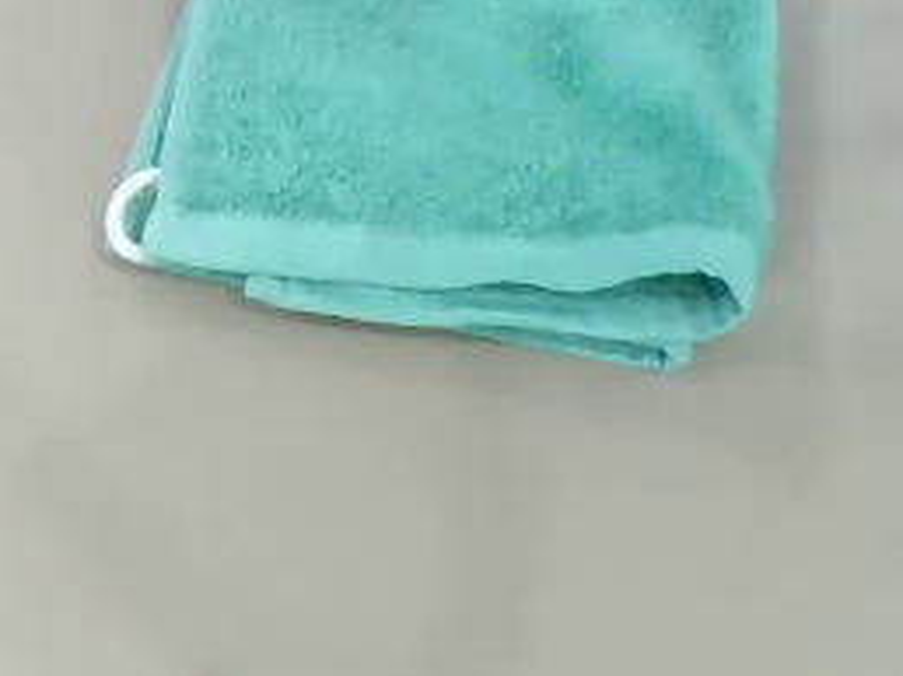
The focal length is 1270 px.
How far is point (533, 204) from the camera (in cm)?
38.4
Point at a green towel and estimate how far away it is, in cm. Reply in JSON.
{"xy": [470, 89], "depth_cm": 39.6}
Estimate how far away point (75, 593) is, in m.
0.35
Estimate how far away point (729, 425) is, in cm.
38.7
